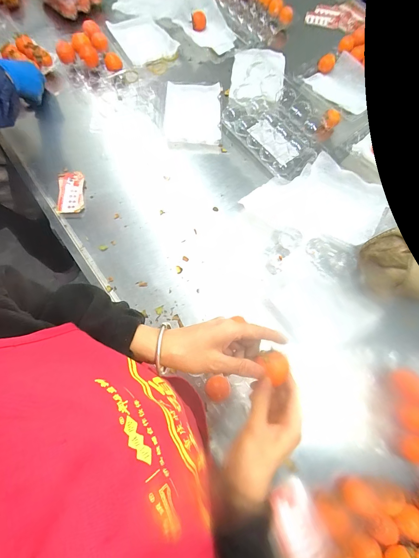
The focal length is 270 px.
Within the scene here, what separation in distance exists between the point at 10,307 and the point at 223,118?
0.653m

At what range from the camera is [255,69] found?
58.9 cm

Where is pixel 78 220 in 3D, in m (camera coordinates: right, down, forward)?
(-0.297, -0.134, 0.618)

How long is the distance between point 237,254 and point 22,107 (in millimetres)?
699

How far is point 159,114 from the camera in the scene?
0.702 metres

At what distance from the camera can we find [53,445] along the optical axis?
0.142 meters

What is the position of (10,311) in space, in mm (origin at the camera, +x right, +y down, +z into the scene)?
(-160, 26, 219)

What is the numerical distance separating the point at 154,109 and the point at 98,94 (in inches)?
6.06

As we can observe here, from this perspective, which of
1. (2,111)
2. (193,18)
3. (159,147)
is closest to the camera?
(2,111)

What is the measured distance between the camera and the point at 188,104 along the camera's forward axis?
69.7 cm

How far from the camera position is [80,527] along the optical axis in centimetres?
13.3

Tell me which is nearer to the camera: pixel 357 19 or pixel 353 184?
pixel 353 184

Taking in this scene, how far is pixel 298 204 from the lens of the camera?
61.4 centimetres

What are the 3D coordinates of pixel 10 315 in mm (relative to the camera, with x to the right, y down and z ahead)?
(-159, 29, 217)

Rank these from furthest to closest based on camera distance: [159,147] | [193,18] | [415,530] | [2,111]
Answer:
[193,18] > [159,147] > [2,111] > [415,530]

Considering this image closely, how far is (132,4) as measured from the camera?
2.677 feet

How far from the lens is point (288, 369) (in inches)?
13.63

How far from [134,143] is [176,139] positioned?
10.5cm

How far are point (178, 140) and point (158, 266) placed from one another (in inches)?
13.17

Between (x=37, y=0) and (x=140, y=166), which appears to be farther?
(x=37, y=0)

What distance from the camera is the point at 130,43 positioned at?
79.1 cm

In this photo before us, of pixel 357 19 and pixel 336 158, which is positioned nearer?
pixel 336 158

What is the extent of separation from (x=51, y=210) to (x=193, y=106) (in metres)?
0.434
